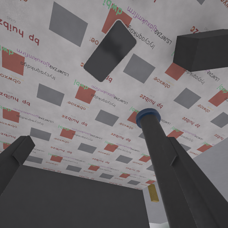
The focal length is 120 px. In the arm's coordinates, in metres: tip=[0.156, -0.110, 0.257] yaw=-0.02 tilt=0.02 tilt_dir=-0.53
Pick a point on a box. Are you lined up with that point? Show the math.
Box: at (202, 50)
Going straight down, the gripper lands at: (106, 61)
Gap right in the image ~ 0.189 m
Gap up in the image ~ 0.041 m
Image right, in the arm's axes = (cos(yaw), sin(yaw)) = (cos(-0.02), sin(-0.02)) = (1.000, -0.020)
Image up, in the arm's axes = (-sin(yaw), cos(yaw)) = (0.020, 1.000)
Move = gap right * image right + gap up * image up = 0.189 * (1.000, -0.020) + 0.041 * (0.020, 1.000) = (0.190, 0.037) m
New position = tip + move = (0.156, -0.110) + (0.190, 0.037) = (0.346, -0.073) m
Distance to move = sqrt(0.190**2 + 0.037**2) = 0.194 m
Lined up (within 0.02 m)? 0.194 >= 0.02, so no
